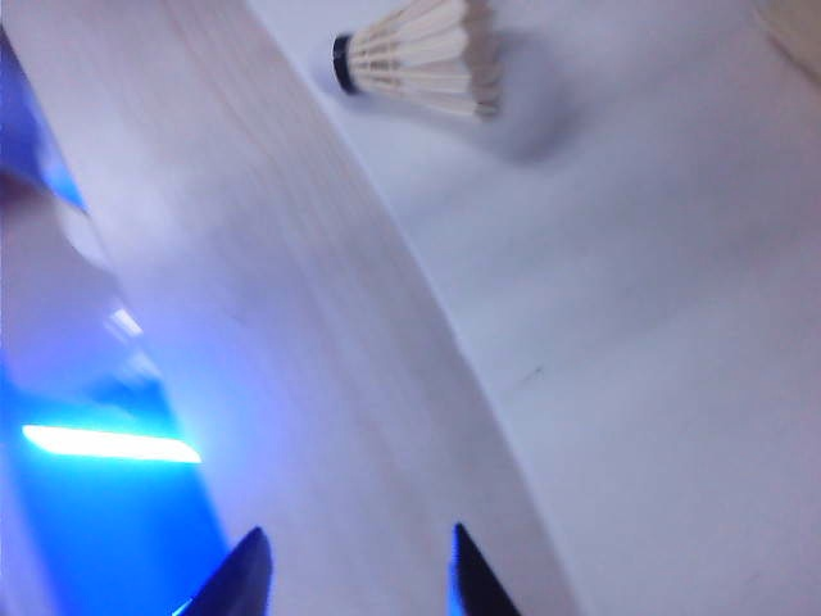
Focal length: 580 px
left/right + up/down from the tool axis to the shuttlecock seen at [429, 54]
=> right by 0.9 centimeters, then up by 4.2 centimeters
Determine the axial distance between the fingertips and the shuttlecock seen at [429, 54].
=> roughly 21.4 centimeters
